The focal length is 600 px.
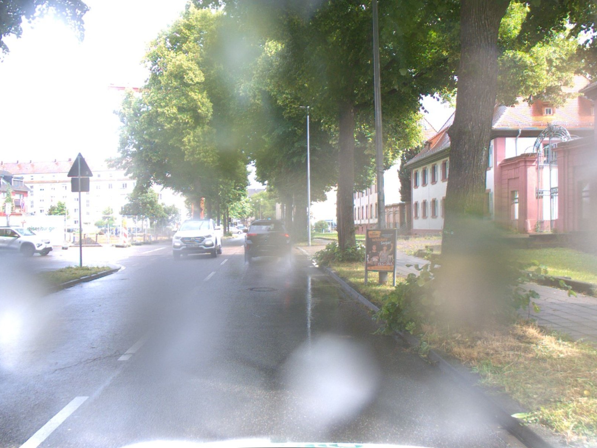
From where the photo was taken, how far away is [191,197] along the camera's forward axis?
1870 inches

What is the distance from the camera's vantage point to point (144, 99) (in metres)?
44.4

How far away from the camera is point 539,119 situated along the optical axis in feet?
131

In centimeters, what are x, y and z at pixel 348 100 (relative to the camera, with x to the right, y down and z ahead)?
(158, -373, 1914)

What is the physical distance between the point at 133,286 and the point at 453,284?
9450mm

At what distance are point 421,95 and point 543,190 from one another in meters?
23.1

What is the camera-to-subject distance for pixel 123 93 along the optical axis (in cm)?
4453

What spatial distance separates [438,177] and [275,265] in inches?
1347

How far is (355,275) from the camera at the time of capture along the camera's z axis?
1527 centimetres

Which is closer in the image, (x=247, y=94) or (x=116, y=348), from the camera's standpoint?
(x=116, y=348)

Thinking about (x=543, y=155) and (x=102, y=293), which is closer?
(x=102, y=293)

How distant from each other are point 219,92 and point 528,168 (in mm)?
22275

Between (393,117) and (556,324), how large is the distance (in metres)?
13.8

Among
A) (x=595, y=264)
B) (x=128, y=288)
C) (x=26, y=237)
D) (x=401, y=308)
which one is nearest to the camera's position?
(x=401, y=308)

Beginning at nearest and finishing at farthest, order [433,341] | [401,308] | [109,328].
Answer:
[433,341]
[401,308]
[109,328]

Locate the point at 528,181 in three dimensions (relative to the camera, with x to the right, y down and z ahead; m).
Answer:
(13.43, -2.39, 35.52)

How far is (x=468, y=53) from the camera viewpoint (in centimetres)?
773

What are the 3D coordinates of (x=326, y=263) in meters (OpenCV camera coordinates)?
(0.92, 1.22, 19.64)

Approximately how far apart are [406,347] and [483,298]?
1117 millimetres

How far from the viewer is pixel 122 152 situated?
47.1 meters

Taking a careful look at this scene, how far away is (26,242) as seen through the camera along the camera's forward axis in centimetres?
2995

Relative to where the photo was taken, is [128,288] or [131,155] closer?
[128,288]

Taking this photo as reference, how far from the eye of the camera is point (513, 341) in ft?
21.9
